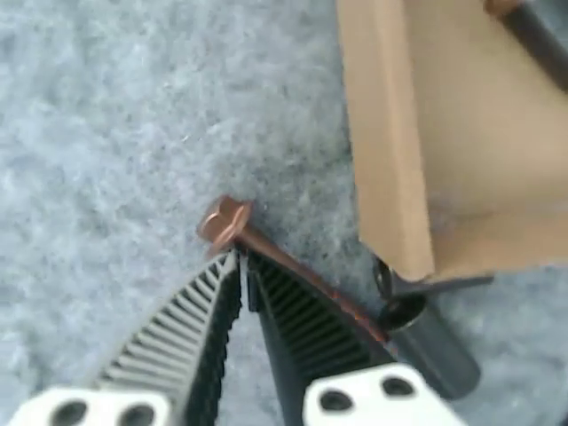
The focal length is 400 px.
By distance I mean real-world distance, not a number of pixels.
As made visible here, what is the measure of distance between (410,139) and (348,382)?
55mm

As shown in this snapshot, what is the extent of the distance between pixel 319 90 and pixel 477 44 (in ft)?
0.17

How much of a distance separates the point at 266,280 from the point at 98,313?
66 mm

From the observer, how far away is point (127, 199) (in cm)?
13.4

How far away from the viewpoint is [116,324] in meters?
0.14

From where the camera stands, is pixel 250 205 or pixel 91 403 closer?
pixel 91 403

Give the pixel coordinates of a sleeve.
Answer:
(426, 341)

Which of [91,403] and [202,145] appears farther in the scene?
[202,145]

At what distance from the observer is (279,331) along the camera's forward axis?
0.325 ft

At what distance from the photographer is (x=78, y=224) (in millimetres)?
135

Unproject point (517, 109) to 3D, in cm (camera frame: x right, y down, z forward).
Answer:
(7.9, -3.6, 13.5)

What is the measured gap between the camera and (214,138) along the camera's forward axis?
13.2cm

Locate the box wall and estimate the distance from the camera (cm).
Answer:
(386, 169), 10.1 cm

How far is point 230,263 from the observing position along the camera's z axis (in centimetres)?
11.9

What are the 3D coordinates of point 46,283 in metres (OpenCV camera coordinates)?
(-0.081, 0.023, 0.138)

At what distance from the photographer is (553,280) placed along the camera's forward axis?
5.59 inches

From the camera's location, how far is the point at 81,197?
13.3 centimetres

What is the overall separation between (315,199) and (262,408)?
80mm
